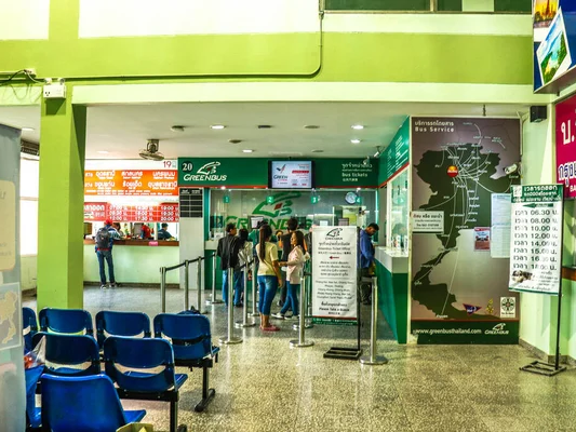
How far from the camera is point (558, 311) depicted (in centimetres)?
515

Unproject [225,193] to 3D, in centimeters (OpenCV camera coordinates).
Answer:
(-135, -48, 1125)

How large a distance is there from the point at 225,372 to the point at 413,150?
133 inches

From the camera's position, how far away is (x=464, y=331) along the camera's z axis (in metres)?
6.22

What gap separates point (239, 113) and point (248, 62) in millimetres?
926

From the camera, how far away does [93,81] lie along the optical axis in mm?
6046

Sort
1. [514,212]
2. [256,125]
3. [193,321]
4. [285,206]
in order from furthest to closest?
[285,206]
[256,125]
[514,212]
[193,321]

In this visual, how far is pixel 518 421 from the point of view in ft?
12.6

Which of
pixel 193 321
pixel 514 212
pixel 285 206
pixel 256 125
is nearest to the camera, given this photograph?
pixel 193 321

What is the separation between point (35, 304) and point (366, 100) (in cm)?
676

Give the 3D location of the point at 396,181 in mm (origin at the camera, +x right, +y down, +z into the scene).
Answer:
(1690, -532, 8057)

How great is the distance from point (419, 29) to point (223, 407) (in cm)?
441

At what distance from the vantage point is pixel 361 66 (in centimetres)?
573

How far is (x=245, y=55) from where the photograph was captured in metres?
5.81

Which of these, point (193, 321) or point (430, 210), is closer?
point (193, 321)

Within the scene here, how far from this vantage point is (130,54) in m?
5.98

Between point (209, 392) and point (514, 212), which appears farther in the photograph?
point (514, 212)

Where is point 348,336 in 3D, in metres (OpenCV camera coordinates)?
(0.79, 1.56, 6.71)

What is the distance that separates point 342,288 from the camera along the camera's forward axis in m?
5.94

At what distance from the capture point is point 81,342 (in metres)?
3.32

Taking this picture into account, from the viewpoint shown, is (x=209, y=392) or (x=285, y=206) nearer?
(x=209, y=392)

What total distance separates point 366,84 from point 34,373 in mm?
4368

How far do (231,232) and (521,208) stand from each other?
4425 millimetres
